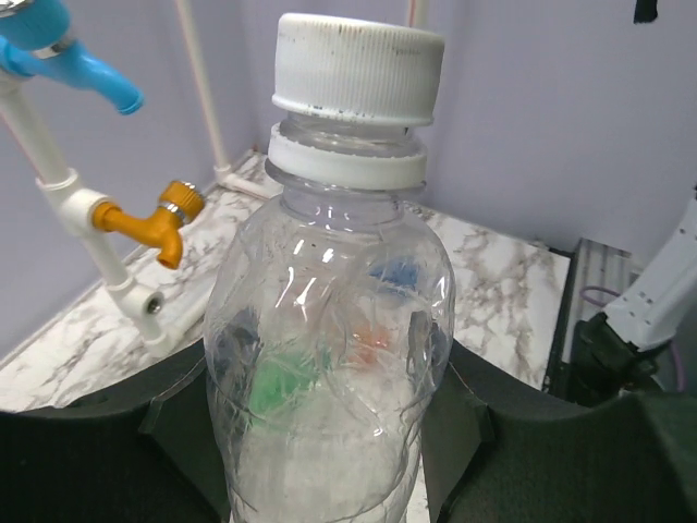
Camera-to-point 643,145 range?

66.9 centimetres.

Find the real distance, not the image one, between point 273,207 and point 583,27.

69.8 centimetres.

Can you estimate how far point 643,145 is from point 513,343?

37.6 centimetres.

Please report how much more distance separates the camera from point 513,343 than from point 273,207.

58.2 centimetres.

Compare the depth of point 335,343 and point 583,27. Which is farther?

Point 583,27.

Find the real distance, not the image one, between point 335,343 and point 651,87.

74.4 centimetres.

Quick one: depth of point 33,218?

59.2 centimetres.

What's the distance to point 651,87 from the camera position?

61.3 centimetres.

